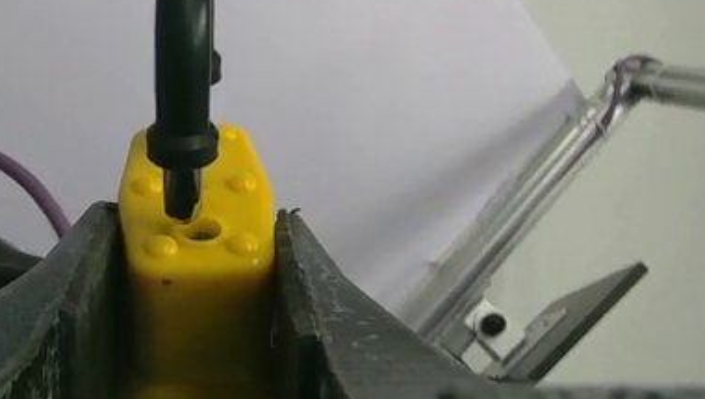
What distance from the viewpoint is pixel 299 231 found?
0.129m

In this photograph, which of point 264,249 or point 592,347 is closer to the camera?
point 264,249

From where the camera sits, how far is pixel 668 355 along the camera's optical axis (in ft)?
4.760

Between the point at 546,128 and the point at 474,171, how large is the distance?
10.2 cm

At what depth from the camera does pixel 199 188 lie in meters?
0.126

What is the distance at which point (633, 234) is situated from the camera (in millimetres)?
1306

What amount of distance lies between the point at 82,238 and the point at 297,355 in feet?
0.156

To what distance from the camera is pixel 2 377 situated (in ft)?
0.224

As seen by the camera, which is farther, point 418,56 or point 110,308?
point 418,56

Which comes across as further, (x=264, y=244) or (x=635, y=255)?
(x=635, y=255)

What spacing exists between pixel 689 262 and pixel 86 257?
1426 mm

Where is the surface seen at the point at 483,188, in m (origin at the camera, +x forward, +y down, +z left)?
(0.858, -0.013, -0.132)

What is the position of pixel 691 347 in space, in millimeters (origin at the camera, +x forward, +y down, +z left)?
(1482, 248, -568)

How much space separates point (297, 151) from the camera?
28.70 inches

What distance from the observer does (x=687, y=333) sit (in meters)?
1.459

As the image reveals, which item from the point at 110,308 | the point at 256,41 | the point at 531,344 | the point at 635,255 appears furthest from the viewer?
the point at 635,255

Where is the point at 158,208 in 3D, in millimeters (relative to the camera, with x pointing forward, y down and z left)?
(127, 2, 31)

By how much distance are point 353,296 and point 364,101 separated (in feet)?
2.162

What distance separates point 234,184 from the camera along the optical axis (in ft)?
0.430

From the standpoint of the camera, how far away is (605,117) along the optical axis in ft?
2.879

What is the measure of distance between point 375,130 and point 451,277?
0.570 feet

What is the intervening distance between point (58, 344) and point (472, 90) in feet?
2.493

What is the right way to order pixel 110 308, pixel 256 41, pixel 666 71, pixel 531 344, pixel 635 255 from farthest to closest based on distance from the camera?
pixel 635 255, pixel 666 71, pixel 531 344, pixel 256 41, pixel 110 308
